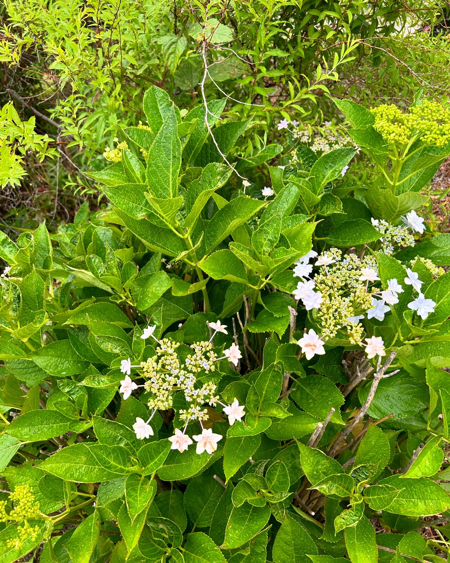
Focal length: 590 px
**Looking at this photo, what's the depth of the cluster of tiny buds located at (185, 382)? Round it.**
~0.78 m.

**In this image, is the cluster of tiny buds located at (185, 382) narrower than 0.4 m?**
Yes.

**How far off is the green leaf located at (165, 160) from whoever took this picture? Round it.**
~0.78 m.

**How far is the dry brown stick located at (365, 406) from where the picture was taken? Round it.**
~0.79 m.

